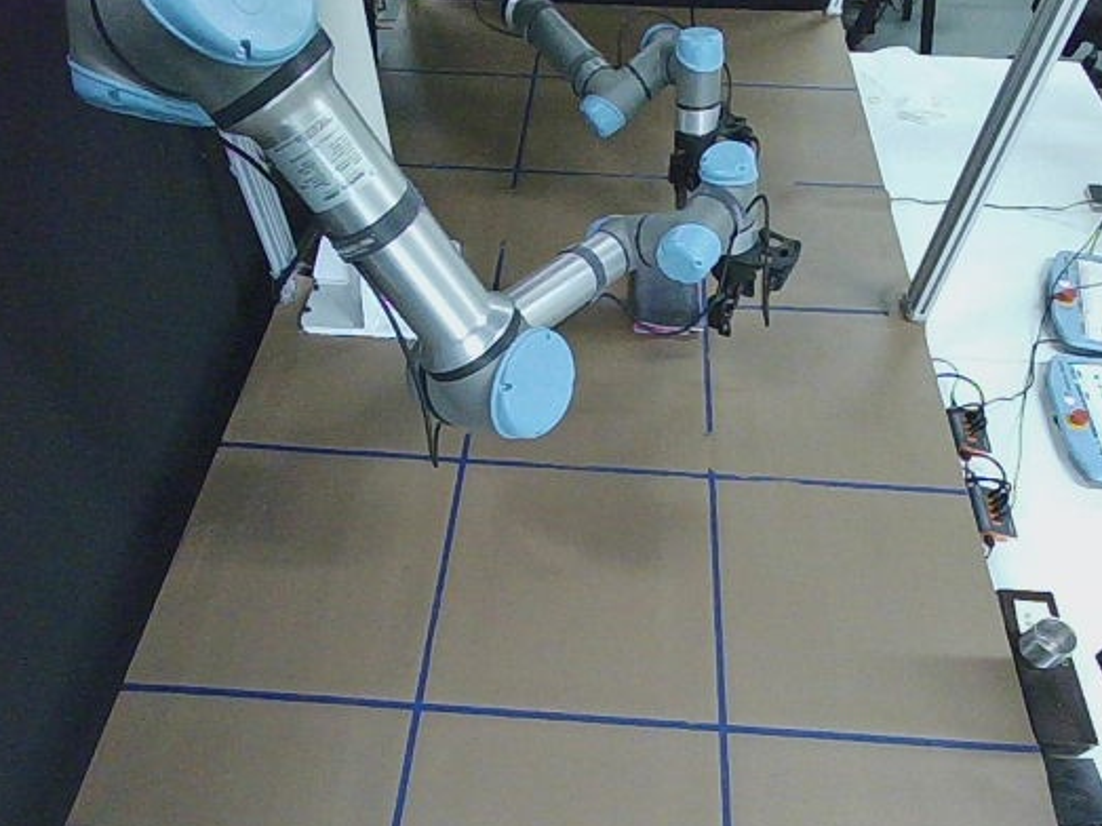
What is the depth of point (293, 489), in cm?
122.5
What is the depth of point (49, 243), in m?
0.933
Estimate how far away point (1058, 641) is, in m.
1.089
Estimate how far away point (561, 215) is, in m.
1.625
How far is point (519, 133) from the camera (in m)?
1.794
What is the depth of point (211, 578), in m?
1.129
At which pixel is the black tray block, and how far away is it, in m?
(1054, 700), 1.066 m
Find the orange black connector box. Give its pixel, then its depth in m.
(968, 422), 1.382 m
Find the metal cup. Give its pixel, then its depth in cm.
(1044, 643), 108.0 cm
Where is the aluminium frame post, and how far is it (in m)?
(1044, 34), 1.026 m
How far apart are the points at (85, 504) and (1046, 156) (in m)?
2.222
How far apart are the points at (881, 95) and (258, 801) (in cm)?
221.2
